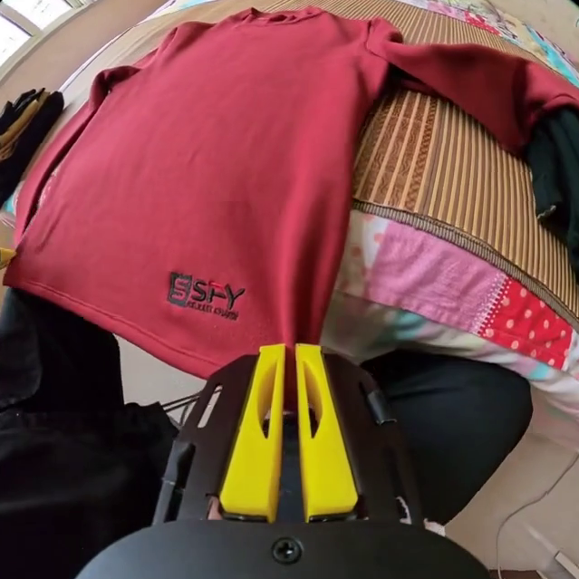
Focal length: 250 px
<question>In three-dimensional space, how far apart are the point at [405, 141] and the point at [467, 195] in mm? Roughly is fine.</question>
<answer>Approximately 103 mm.</answer>
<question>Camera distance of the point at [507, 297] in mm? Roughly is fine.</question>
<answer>Approximately 228 mm.</answer>
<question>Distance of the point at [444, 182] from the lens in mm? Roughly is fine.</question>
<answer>Approximately 266 mm.</answer>
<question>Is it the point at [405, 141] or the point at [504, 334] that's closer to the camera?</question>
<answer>The point at [504, 334].</answer>
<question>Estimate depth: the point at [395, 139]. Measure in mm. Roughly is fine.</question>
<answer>Approximately 293 mm.</answer>
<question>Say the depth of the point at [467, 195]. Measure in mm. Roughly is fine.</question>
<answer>Approximately 259 mm.</answer>
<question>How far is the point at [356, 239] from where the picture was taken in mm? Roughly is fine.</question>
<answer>Approximately 264 mm.</answer>
